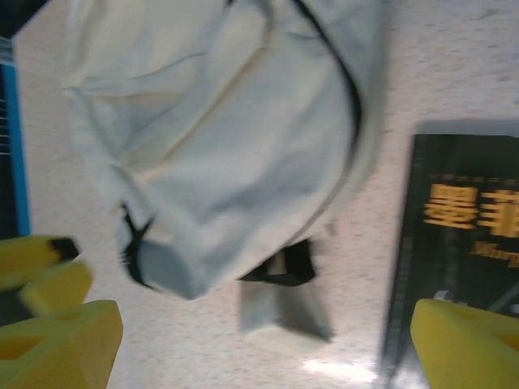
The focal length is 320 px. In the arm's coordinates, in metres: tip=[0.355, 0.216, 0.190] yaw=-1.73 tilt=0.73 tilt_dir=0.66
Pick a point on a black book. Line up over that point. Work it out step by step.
Black book: at (470, 219)
Going straight down, the gripper lands at: (392, 245)
Error right in the picture ≈ 0.050 m
Error up in the picture ≈ 0.021 m
Picture right, in the arm's axes = (cos(yaw), sin(yaw)) = (cos(-1.73), sin(-1.73)) = (-0.159, -0.987)
Picture up, in the arm's axes = (-sin(yaw), cos(yaw)) = (0.987, -0.159)
Move = error right * picture right + error up * picture up = 0.050 * (-0.159, -0.987) + 0.021 * (0.987, -0.159) = (0.013, -0.053) m
New position = tip + move = (0.355, 0.216) + (0.013, -0.053) = (0.368, 0.163) m
Distance to move = sqrt(0.013^2 + (-0.053)^2) = 0.055 m
Lined up before the move (within 0.02 m)? 0.055 >= 0.02, so no
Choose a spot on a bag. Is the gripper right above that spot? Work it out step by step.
Bag: at (219, 138)
Going straight down, the gripper lands at: (392, 245)
Error right in the picture ≈ -0.146 m
Error up in the picture ≈ 0.095 m
Picture right, in the arm's axes = (cos(yaw), sin(yaw)) = (cos(-1.73), sin(-1.73)) = (-0.159, -0.987)
Picture up, in the arm's axes = (-sin(yaw), cos(yaw)) = (0.987, -0.159)
Move = error right * picture right + error up * picture up = -0.146 * (-0.159, -0.987) + 0.095 * (0.987, -0.159) = (0.117, 0.129) m
New position = tip + move = (0.355, 0.216) + (0.117, 0.129) = (0.472, 0.345) m
Distance to move = sqrt(0.117^2 + 0.129^2) = 0.174 m
Lined up (within 0.02 m)? 0.174 >= 0.02, so no
